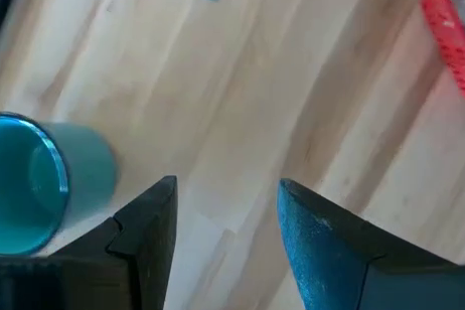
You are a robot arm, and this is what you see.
The basket seen at (463, 61) lies, in relation to the teal cup, on the right side of it in the image.
The vertical direction in the picture that takes the teal cup to the basket seen at (463, 61) is up.
